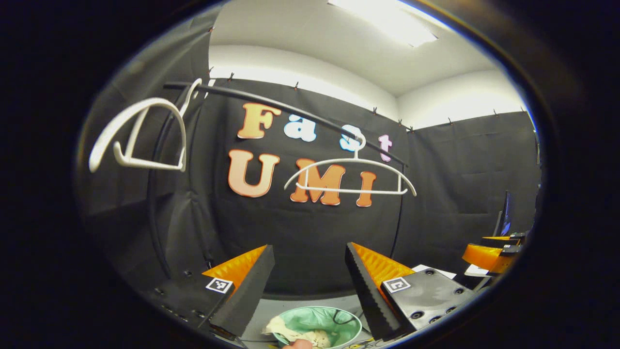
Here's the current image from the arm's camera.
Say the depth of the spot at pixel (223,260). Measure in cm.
I'd say 84.4 centimeters.
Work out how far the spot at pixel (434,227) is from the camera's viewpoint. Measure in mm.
Looks like 934 millimeters.
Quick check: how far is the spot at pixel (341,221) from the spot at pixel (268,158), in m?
I get 0.696 meters.
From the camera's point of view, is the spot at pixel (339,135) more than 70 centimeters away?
Yep.
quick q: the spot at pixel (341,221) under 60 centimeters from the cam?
Nope.
